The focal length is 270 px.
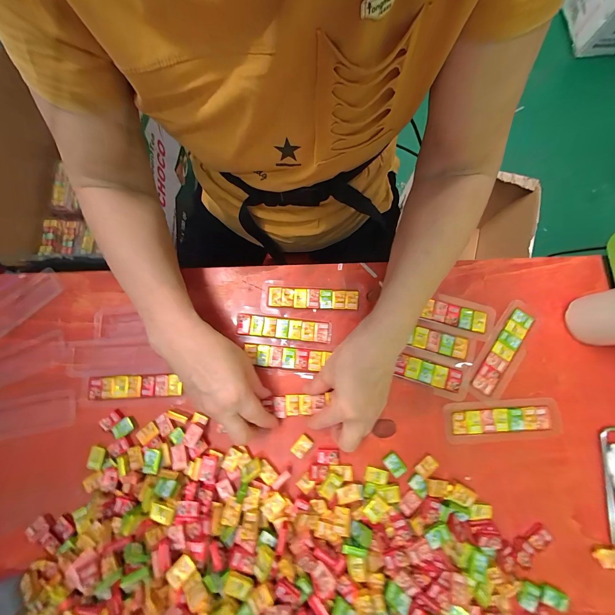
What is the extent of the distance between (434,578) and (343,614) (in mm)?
106

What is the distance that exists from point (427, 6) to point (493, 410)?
387 mm

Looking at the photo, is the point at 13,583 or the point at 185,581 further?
the point at 13,583

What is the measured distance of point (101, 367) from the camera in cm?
35.5

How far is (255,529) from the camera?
0.291 metres

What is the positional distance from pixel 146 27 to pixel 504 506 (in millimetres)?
565

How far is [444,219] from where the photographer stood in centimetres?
27.5

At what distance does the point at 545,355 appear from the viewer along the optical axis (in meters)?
0.345

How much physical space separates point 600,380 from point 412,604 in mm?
345

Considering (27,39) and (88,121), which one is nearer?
(27,39)

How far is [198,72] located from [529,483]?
0.540 m

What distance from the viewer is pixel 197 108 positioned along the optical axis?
8.99 inches

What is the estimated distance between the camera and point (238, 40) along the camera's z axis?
7.79 inches

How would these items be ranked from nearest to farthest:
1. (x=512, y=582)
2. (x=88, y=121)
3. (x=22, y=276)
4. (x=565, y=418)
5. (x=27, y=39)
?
(x=27, y=39) < (x=88, y=121) < (x=512, y=582) < (x=565, y=418) < (x=22, y=276)

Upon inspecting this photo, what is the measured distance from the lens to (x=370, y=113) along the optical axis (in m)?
0.238

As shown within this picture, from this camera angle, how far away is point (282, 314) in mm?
360

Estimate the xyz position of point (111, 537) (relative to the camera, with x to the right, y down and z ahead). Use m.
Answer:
(-0.217, 0.254, 0.297)

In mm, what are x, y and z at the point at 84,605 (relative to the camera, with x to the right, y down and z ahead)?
(-227, 303, 273)

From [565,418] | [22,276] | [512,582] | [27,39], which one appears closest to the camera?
[27,39]

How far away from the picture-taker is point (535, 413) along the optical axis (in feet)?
1.069

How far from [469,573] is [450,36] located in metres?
0.497

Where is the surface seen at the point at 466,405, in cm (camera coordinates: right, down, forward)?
(19.6, 12.1, 33.2)

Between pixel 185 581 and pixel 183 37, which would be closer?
pixel 183 37
